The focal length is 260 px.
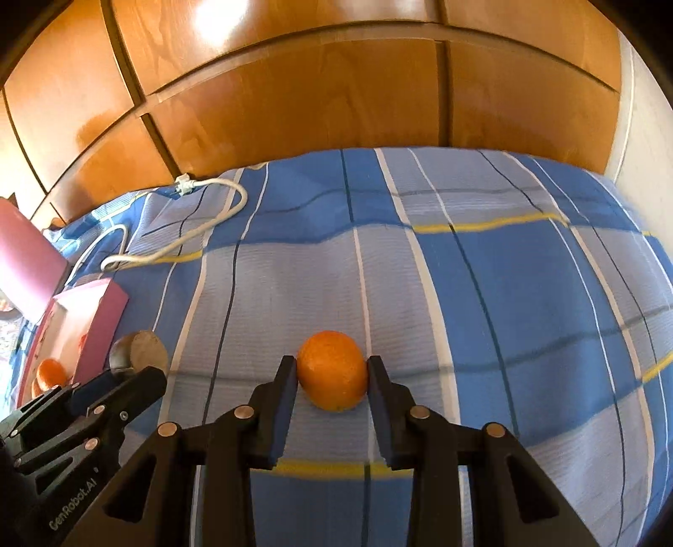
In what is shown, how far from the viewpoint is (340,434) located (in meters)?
0.11

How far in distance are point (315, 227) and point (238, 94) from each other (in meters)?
0.21

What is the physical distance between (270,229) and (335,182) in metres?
0.08

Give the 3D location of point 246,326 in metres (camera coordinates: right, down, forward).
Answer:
(-0.054, 0.021, 0.160)

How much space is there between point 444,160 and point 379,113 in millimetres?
100

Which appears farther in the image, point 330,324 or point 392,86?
point 392,86

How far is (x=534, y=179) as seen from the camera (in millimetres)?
193

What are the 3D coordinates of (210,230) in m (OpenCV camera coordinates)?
(-0.110, -0.058, 0.215)

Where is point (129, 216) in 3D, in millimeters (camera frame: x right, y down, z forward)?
(-324, -125, 312)

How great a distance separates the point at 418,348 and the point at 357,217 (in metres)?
0.11

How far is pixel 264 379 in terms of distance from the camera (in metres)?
0.14

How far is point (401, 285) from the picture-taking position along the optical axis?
0.15 meters

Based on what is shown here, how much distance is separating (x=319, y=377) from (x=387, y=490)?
6.4 centimetres

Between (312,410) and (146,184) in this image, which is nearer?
(312,410)

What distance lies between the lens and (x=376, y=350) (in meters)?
0.13

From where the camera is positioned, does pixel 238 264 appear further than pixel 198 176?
No

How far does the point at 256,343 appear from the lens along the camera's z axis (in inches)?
5.97

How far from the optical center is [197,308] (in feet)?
0.58

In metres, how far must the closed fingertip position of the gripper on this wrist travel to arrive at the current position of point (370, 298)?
0.05

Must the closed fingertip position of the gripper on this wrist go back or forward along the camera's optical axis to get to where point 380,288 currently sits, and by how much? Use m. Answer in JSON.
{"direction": "forward", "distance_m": 0.025}

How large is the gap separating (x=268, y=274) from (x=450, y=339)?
0.415 ft

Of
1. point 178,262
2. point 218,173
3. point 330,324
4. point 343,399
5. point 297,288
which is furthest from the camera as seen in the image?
point 218,173

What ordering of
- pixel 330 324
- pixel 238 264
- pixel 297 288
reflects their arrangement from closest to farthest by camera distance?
pixel 330 324 < pixel 297 288 < pixel 238 264

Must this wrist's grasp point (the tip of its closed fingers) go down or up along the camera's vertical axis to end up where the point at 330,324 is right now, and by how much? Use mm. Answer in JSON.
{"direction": "up", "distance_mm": 19}

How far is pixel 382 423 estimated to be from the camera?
0.269 feet

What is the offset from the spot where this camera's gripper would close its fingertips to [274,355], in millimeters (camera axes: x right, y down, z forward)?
(-33, -1, 16)

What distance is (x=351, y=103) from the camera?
0.25 meters
